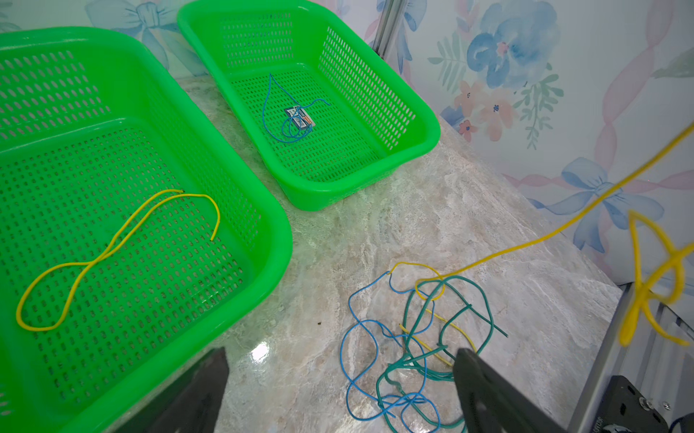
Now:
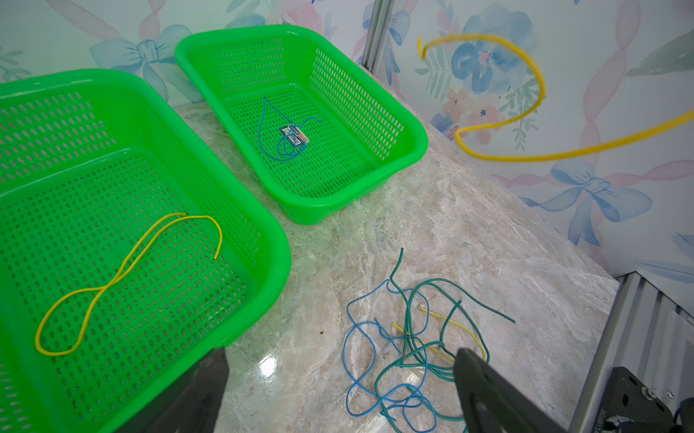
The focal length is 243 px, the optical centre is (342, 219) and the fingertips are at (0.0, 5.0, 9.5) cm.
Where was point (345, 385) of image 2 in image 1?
[342, 378]
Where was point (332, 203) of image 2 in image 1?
[337, 189]
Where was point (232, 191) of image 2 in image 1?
[233, 168]
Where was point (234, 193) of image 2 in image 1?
[234, 171]
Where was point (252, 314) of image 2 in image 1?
[249, 301]
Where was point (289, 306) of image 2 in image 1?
[286, 294]
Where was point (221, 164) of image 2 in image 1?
[223, 140]
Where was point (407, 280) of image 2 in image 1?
[410, 275]
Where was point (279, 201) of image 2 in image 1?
[282, 184]
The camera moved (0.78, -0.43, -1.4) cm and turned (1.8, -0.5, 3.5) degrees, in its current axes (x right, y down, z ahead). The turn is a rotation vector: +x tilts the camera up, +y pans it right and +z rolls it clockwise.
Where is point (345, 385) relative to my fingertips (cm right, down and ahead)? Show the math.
Match in image 1: (342, 378)
Lens distortion: small
With the camera's turn undone = (342, 378) rotated by (-1.8, 0.5, -3.5) degrees = (354, 389)
Shift in x = 354 − 345 = 9 px, too small to triangulate
Depth ≈ 26.5 cm
Right of the camera ≈ 0.4 cm
Down from the camera ≈ 16.9 cm
Offset = (right, down, depth) − fingertips = (0.4, 16.9, 26.5) − (0.0, 5.0, 9.5) = (0.4, 11.9, 17.0) cm
Between the fingers? no
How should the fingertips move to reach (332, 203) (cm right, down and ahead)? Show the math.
Match in image 1: (337, 189)
Lens distortion: small
With the camera's turn undone = (337, 189) rotated by (-1.8, 0.5, -3.5) degrees = (338, 197)
Shift in x = 338 − 332 = 6 px, too small to triangulate
Depth ≈ 27.1 cm
Right of the camera = (x − centre x) × depth ÷ focal length = (332 − 342) × 27.1 ÷ 243 = -1.1 cm
Down from the camera = (y − centre y) × depth ÷ focal length = (203 − 219) × 27.1 ÷ 243 = -1.8 cm
Offset = (right, down, depth) − fingertips = (-1.1, -1.8, 27.1) − (0.0, 5.0, 9.5) = (-1.1, -6.8, 17.6) cm
Between the fingers? no
